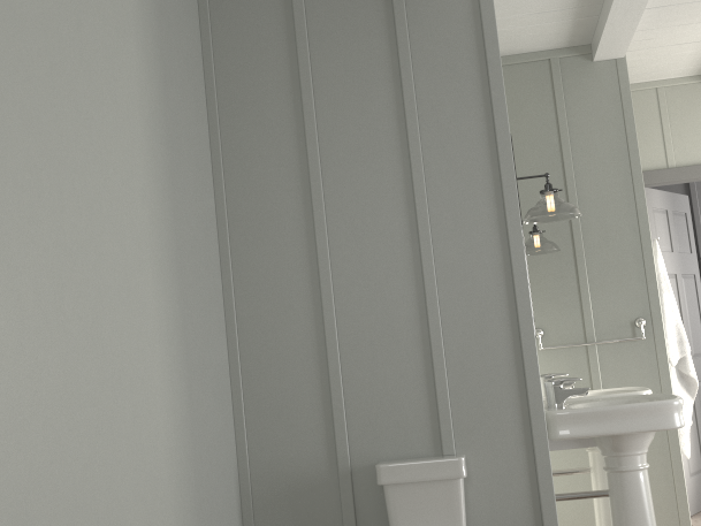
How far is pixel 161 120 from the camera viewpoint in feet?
11.4

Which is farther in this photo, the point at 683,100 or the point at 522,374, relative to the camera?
the point at 683,100

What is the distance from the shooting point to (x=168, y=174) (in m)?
3.47

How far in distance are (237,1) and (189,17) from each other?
24 centimetres

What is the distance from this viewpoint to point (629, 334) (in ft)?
18.0

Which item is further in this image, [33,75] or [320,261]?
[320,261]

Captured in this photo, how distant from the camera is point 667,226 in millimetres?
6797

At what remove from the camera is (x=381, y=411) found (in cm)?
388

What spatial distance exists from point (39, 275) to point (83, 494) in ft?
1.81

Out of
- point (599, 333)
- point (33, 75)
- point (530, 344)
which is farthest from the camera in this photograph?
point (599, 333)

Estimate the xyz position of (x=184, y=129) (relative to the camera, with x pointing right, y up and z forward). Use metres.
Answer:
(-0.61, 0.49, 3.72)

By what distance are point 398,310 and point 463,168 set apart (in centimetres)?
60

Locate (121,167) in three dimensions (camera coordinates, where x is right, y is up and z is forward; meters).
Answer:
(-0.68, 0.28, 3.02)

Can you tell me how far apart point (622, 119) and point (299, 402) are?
272 cm

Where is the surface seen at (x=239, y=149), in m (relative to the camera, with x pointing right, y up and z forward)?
(-0.44, 0.45, 4.04)

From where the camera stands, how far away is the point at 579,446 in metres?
4.13

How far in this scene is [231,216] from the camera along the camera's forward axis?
13.2 ft

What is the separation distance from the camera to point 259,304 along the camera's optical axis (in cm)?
398

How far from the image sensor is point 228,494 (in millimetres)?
3761

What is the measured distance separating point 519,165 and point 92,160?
3.30 metres

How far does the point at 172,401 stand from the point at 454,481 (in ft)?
3.62

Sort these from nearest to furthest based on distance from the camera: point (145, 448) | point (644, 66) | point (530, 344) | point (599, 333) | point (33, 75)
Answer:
point (33, 75) < point (145, 448) < point (530, 344) < point (599, 333) < point (644, 66)

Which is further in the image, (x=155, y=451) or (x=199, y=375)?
(x=199, y=375)
